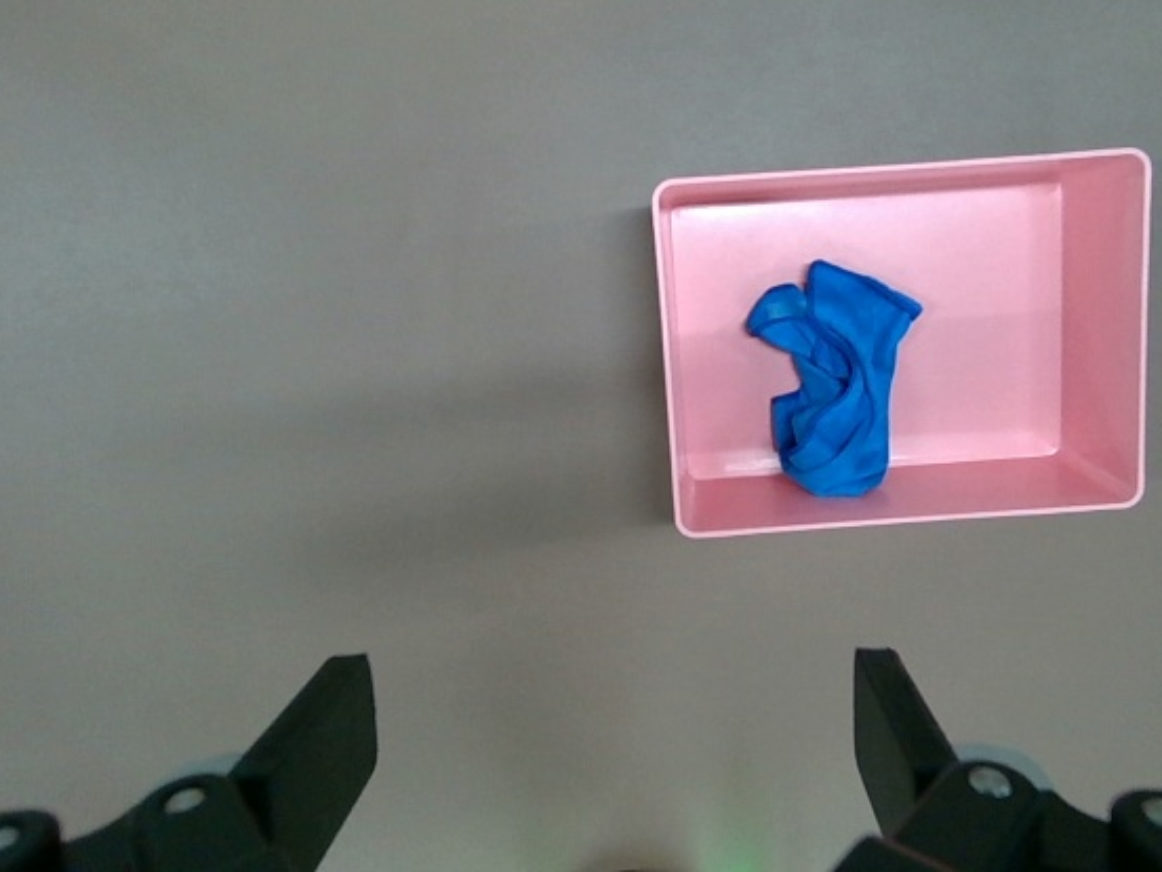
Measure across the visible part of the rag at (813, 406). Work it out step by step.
True size ≈ 16.3 cm
Opposite edges: (798, 483), (843, 269)
Size in the image = sqrt((843 - 798)^2 + (483 - 269)^2) = 219 px
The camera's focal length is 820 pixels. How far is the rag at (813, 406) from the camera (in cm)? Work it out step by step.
Depth = focal length * true size / size in the image = 820 * 16.3 / 219 = 61.0 cm
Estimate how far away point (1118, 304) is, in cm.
55.5
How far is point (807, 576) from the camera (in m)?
0.66
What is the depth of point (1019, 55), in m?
0.60
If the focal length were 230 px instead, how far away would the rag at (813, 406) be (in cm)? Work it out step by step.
Depth = focal length * true size / size in the image = 230 * 16.3 / 219 = 17.1 cm
